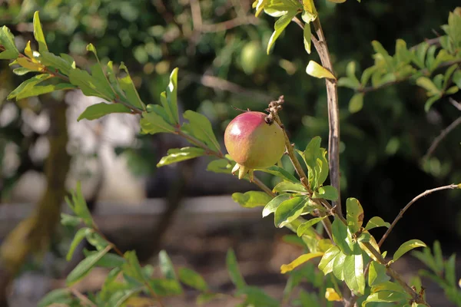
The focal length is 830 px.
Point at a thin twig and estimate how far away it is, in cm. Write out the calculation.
Location: (411, 203)
Opposite edges: (378, 242), (460, 183)
Size in the image = sqrt((460 - 378)**2 + (242 - 183)**2) = 101 px
Real size ~ 9.8 cm
Distance from the camera = focal length * real size / size in the image = 830 * 9.8 / 101 = 80.5 cm
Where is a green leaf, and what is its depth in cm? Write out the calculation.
Location: (171, 98)
Opposite edges: (170, 123), (174, 68)
Size in the image = sqrt((174 - 170)**2 + (123 - 68)**2) = 55 px
Real size ~ 5.8 cm
Distance from the camera = focal length * real size / size in the image = 830 * 5.8 / 55 = 87.5 cm
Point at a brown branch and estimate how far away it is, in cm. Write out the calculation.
Location: (332, 112)
Opposite edges: (318, 17), (341, 215)
Size in the image = sqrt((341 - 318)**2 + (215 - 17)**2) = 199 px
Real size ~ 20.2 cm
Distance from the camera = focal length * real size / size in the image = 830 * 20.2 / 199 = 84.3 cm
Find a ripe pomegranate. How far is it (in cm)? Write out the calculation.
Location: (253, 142)
Opposite edges: (252, 179), (253, 111)
Size in the image = sqrt((253 - 252)**2 + (179 - 111)**2) = 68 px
Real size ~ 6.0 cm
Distance from the camera = focal length * real size / size in the image = 830 * 6.0 / 68 = 73.2 cm
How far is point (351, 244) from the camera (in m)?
0.769
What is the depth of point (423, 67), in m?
1.064
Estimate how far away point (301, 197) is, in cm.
77.4
